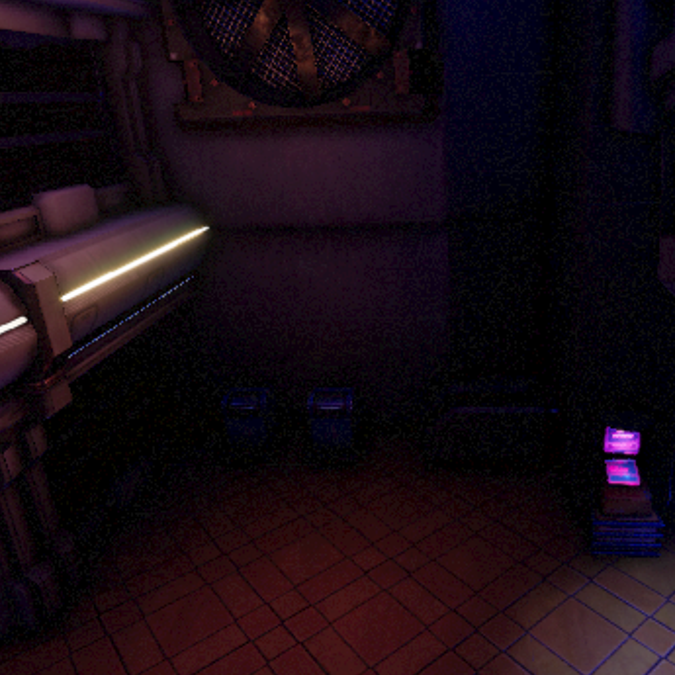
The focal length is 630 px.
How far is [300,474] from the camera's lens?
1148cm

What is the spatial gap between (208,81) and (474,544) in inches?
323

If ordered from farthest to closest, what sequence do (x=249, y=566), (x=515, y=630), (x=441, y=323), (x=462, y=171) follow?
(x=441, y=323) > (x=462, y=171) > (x=249, y=566) > (x=515, y=630)

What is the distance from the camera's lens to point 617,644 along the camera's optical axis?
7.18 metres

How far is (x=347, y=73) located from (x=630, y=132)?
15.8 feet

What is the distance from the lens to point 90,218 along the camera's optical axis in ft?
32.7

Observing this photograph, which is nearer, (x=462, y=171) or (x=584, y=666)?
(x=584, y=666)

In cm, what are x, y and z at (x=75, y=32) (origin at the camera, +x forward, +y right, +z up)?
(995, -381, 455)

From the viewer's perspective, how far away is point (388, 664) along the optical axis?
7.41m

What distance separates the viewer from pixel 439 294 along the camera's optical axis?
1153 cm

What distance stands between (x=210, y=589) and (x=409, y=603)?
2.80 m

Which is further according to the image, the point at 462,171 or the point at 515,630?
the point at 462,171

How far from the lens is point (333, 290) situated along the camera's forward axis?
39.2ft

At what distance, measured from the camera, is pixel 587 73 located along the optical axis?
804 centimetres

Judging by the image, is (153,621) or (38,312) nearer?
(38,312)

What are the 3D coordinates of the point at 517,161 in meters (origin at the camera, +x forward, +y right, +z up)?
(11.83, 3.55, 3.43)

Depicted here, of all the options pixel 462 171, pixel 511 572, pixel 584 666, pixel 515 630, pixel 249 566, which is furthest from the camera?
pixel 462 171

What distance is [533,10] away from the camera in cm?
1112

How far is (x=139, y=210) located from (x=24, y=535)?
213 inches

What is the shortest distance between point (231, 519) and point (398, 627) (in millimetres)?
3603

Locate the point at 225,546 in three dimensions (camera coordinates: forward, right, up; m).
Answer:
(9.82, -1.62, -3.19)

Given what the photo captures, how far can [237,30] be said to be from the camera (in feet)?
33.4

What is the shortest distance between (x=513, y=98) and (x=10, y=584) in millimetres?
10883
